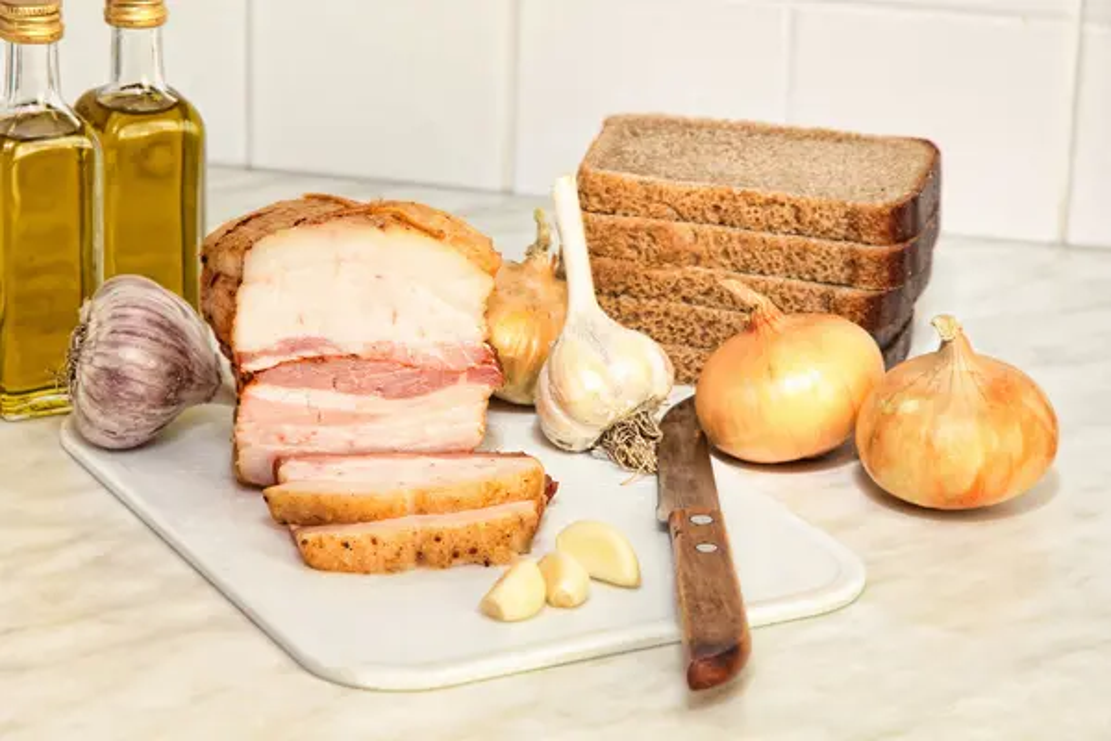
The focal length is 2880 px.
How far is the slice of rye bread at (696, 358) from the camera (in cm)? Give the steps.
Opposite edges: (673, 366), (912, 341)
Actual size ≈ 10.3 cm
Size in pixels = √((912 - 673)² + (366 - 341)²) = 240 px
Depth = focal length × actual size / size in pixels = 2880 × 10.3 / 240 = 123.6 cm
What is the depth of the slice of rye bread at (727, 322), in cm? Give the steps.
Opposite edges: (605, 310), (908, 322)
Actual size ≈ 13.0 cm
Size in pixels = √((908 - 605)² + (322 - 310)²) = 303 px
Depth = focal length × actual size / size in pixels = 2880 × 13.0 / 303 = 123.6 cm
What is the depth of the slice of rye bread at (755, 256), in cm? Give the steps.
Opposite edges: (587, 240), (928, 267)
Actual size ≈ 14.4 cm
Size in pixels = √((928 - 587)² + (267 - 240)²) = 342 px
Depth = focal length × actual size / size in pixels = 2880 × 14.4 / 342 = 121.3 cm
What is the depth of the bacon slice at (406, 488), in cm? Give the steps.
Opposite edges: (264, 493), (549, 479)
Actual size ≈ 10.5 cm
Size in pixels = √((549 - 264)² + (493 - 479)²) = 285 px
Depth = focal length × actual size / size in pixels = 2880 × 10.5 / 285 = 106.1 cm
